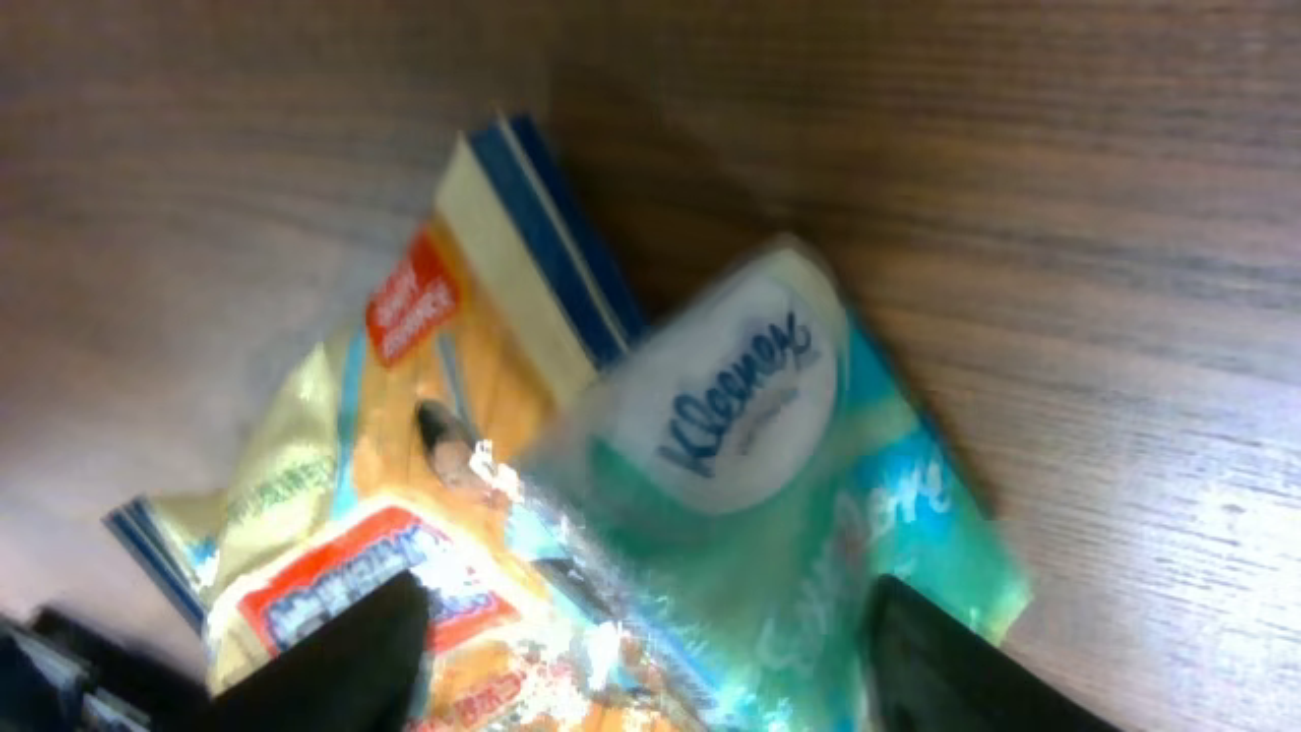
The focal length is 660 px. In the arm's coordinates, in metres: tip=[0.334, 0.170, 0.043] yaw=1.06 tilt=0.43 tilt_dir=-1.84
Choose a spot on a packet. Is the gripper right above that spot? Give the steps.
Packet: at (742, 476)
Spot straight below the gripper: (745, 425)
Gap right in the image ≈ 0.011 m
Gap up in the image ≈ 0.022 m (as if seen from straight overhead; perspective puts the point's pixel below the landing spot)
Image right, in the arm's axes = (cos(yaw), sin(yaw)) = (cos(1.06), sin(1.06)) = (0.489, 0.872)
Image up, in the arm's axes = (-sin(yaw), cos(yaw)) = (-0.872, 0.489)
Move = gap right * image right + gap up * image up = 0.011 * (0.489, 0.872) + 0.022 * (-0.872, 0.489) = (-0.014, 0.020) m
Goal = tip + move = (0.334, 0.170) + (-0.014, 0.020) = (0.320, 0.190) m
Distance to move = sqrt((-0.014)^2 + 0.020^2) = 0.024 m
Lined up (within 0.02 m)? 0.024 >= 0.02, so no
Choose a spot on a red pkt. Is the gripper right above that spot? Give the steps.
Red pkt: at (413, 301)
Spot straight below the gripper: (745, 425)
Gap right in the image ≈ -0.054 m
Gap up in the image ≈ 0.029 m
Image right, in the arm's axes = (cos(yaw), sin(yaw)) = (cos(1.06), sin(1.06)) = (0.489, 0.872)
Image up, in the arm's axes = (-sin(yaw), cos(yaw)) = (-0.872, 0.489)
Move = gap right * image right + gap up * image up = -0.054 * (0.489, 0.872) + 0.029 * (-0.872, 0.489) = (-0.052, -0.033) m
Goal = tip + move = (0.334, 0.170) + (-0.052, -0.033) = (0.282, 0.137) m
Distance to move = sqrt((-0.052)^2 + (-0.033)^2) = 0.062 m
Lined up (within 0.02 m)? 0.062 >= 0.02, so no
